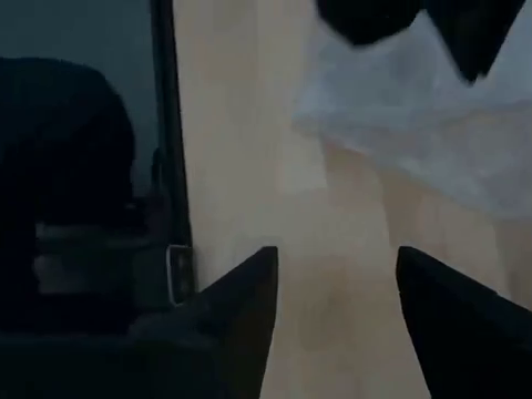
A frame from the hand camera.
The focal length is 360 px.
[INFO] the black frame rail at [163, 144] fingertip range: 0.25 m
